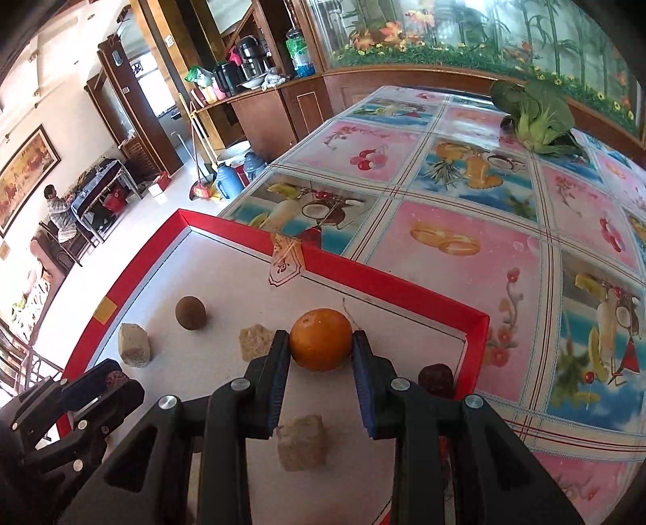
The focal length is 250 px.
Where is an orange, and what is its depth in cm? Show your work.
Position in the image: (321, 340)
Endpoints: (317, 371), (323, 307)
Apparent size = sqrt((323 - 317)^2 + (371 - 307)^2) = 64 px
Real size ≈ 3.0 cm
Distance from the camera = focal length * real size / apparent size = 250 * 3.0 / 64 = 11.7 cm
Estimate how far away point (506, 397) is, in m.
0.091
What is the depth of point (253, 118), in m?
1.247
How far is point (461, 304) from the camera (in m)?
0.101
